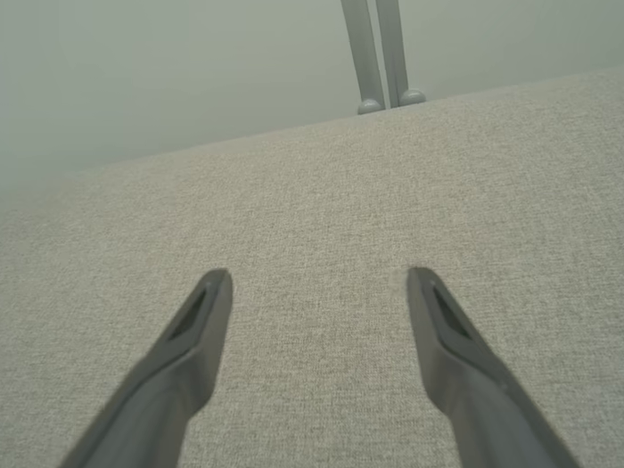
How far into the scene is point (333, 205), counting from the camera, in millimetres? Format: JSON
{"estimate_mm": 306}
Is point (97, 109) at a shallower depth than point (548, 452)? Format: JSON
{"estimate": false}
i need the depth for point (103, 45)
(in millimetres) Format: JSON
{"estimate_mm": 713}
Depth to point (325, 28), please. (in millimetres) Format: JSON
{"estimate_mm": 669}
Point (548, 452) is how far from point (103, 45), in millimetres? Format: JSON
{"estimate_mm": 824}
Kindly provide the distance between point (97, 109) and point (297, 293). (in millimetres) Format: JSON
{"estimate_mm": 708}
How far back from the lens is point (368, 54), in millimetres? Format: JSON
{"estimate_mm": 691}
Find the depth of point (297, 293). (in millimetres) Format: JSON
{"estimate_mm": 251}
